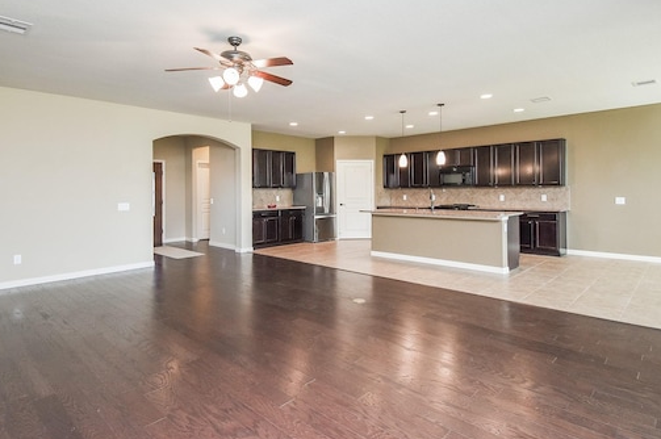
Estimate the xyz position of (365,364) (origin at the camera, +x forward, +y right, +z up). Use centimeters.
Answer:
(289, 26, -109)

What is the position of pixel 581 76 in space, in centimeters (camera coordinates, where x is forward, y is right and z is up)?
(489, 325, 186)

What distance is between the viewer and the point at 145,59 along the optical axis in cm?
386

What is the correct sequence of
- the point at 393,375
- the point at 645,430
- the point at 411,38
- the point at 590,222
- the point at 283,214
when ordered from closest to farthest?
the point at 645,430
the point at 393,375
the point at 411,38
the point at 590,222
the point at 283,214

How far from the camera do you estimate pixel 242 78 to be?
4.58 m

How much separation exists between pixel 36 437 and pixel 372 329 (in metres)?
2.55

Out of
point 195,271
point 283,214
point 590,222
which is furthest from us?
point 283,214

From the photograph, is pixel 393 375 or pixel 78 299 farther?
pixel 78 299

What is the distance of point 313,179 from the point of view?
9.16 meters

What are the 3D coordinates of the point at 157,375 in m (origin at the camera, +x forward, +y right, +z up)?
(2.68, -1.25, -1.11)

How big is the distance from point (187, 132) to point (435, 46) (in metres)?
4.82

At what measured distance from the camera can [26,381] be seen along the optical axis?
257 cm

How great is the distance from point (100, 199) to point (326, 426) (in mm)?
5343

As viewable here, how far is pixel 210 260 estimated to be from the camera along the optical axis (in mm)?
7058

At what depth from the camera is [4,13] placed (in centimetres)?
280

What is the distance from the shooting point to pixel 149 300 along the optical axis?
4.48m

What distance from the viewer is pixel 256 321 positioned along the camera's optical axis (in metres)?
3.82

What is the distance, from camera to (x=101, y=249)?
230 inches

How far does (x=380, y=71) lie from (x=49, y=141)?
4819mm

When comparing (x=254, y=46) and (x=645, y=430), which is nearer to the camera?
(x=645, y=430)

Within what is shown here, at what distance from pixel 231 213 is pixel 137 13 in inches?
225

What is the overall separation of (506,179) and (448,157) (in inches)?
55.5
